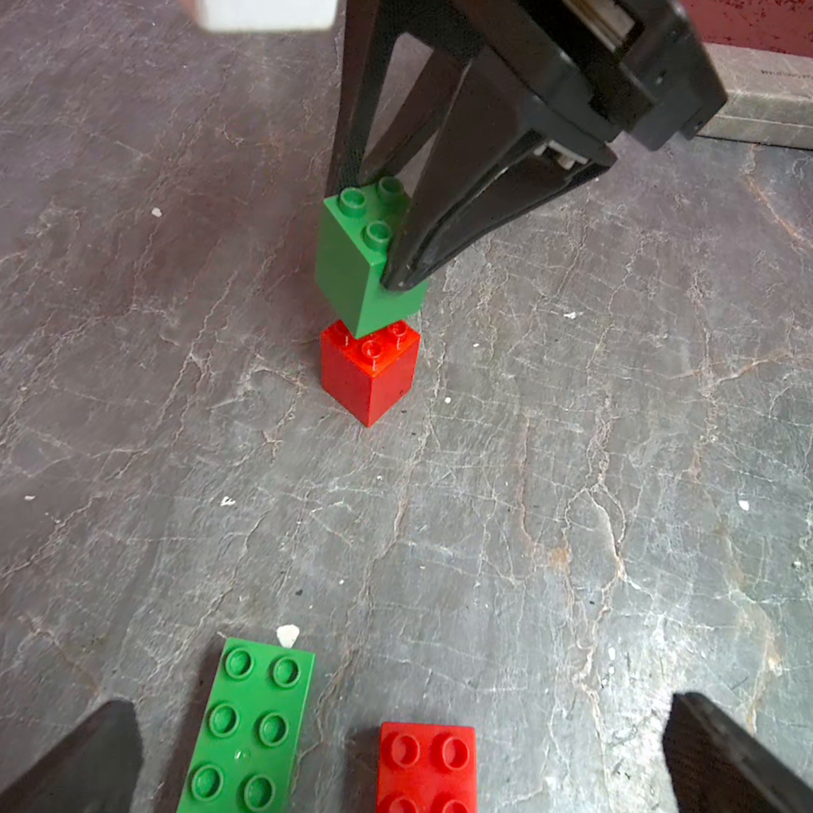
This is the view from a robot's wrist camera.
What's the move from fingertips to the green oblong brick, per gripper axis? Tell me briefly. It's 5.1 centimetres to the left, 8.0 centimetres down and 4.1 centimetres forward.
